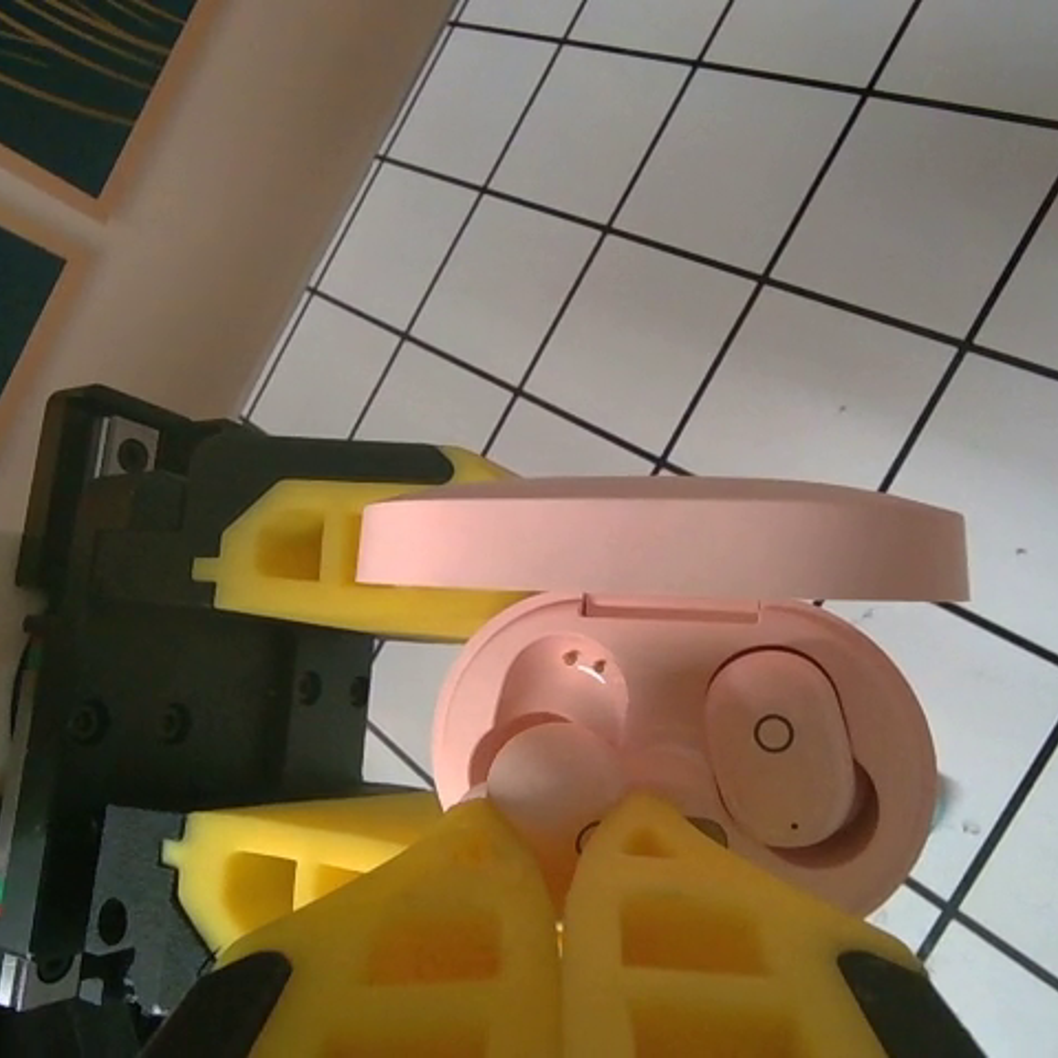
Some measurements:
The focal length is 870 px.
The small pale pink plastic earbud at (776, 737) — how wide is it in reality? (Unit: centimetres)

approximately 1.6 cm

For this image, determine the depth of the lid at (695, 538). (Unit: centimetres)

approximately 7.2 cm

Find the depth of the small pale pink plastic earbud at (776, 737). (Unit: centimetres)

approximately 9.9 cm

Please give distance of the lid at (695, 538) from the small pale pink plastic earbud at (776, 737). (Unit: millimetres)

approximately 38 mm

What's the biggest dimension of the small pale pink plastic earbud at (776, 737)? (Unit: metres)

approximately 0.023 m

